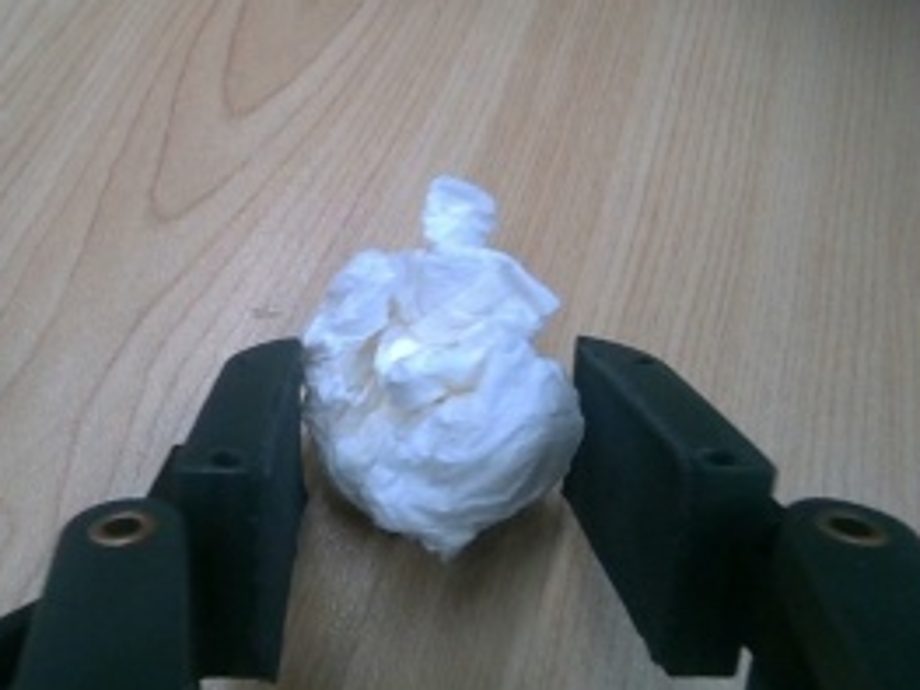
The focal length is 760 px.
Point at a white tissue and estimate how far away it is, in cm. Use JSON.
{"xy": [442, 408], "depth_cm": 8.3}
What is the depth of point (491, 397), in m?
0.084
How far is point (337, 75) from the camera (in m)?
0.154
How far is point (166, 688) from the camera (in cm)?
5.0
